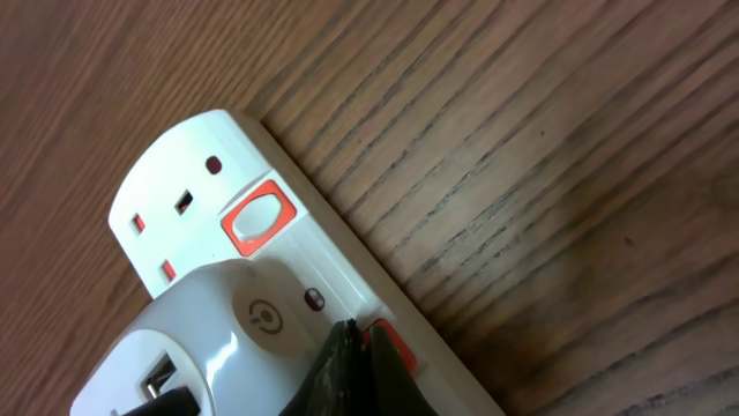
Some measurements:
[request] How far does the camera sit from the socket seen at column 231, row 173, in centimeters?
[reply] Approximately 11.7 cm.
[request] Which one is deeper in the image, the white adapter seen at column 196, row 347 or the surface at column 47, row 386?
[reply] The surface at column 47, row 386.
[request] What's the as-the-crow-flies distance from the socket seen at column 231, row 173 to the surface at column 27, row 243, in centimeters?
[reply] Approximately 17.1 cm.
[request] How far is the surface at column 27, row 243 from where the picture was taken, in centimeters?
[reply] Approximately 20.4 cm.
